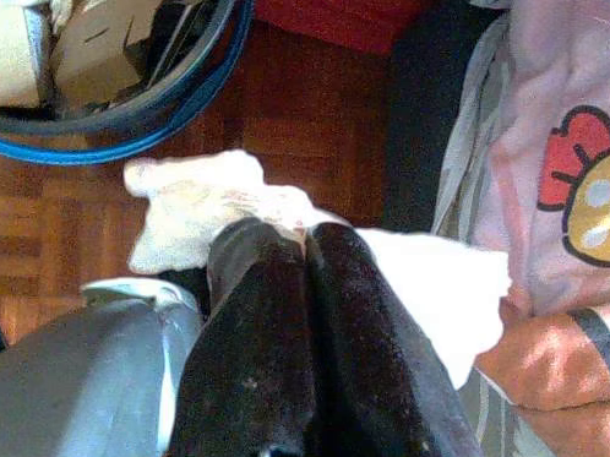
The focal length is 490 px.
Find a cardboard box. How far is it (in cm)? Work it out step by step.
Position in the image: (11, 32)
Endpoints: (9, 5), (12, 106)
Apparent size = √((12 - 9)² + (106 - 5)²) = 101 px
True size ≈ 9.2 cm
Depth = focal length · true size / apparent size = 490 · 9.2 / 101 = 44.6 cm
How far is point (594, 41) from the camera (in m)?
0.262
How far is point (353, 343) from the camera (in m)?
0.060
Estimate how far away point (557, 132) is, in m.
0.274
